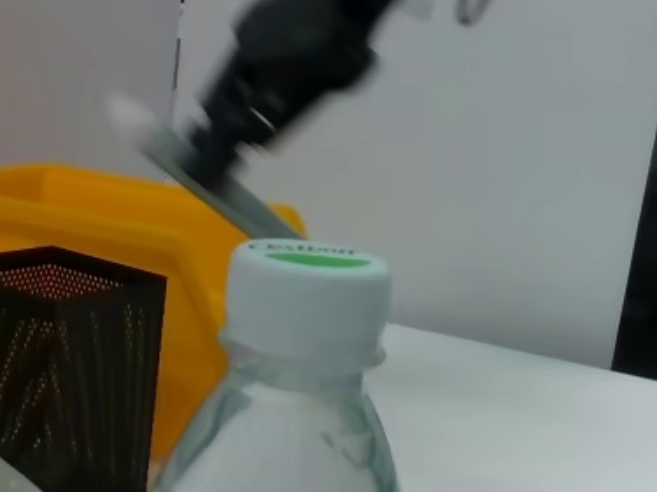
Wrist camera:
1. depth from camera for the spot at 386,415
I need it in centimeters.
65.2 centimeters.
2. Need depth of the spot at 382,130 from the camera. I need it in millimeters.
Estimated at 886 millimeters.
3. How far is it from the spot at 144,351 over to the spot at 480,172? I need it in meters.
0.470 meters
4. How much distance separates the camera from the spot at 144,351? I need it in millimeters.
463 millimeters from the camera.
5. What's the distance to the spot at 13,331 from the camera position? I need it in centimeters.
About 42.1 centimeters.
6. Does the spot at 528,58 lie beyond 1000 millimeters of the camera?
No.
